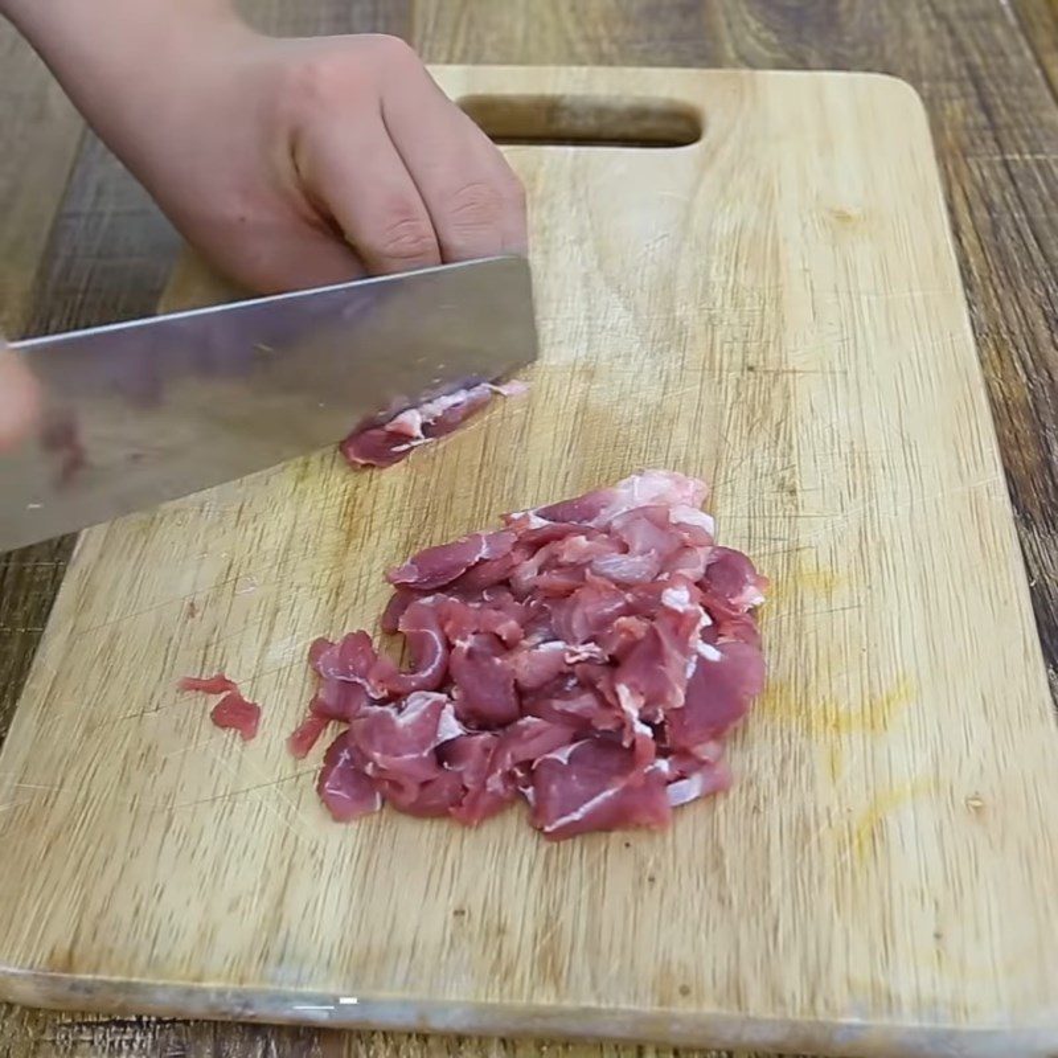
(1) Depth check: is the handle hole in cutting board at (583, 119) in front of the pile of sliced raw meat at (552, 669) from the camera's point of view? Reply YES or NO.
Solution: NO
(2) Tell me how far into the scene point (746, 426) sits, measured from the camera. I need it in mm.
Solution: 658 mm
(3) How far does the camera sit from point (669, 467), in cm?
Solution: 64.9 cm
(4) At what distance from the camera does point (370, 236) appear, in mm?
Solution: 653 mm
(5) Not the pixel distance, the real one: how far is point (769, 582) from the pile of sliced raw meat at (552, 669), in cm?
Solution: 7.5 cm
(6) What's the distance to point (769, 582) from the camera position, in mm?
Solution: 614 mm
